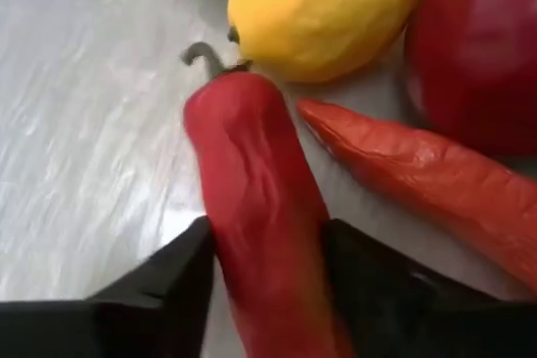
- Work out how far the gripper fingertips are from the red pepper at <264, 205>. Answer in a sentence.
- The Euclidean distance from the gripper fingertips to the red pepper at <264, 205> is 1.9cm.
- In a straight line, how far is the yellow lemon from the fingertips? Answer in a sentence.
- Distance from the claw tips to the yellow lemon is estimated at 6.5cm.
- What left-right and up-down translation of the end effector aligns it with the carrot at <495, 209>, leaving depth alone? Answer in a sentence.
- The planar move that aligns the end effector with the carrot at <495, 209> is 6.9cm to the right and 1.2cm up.
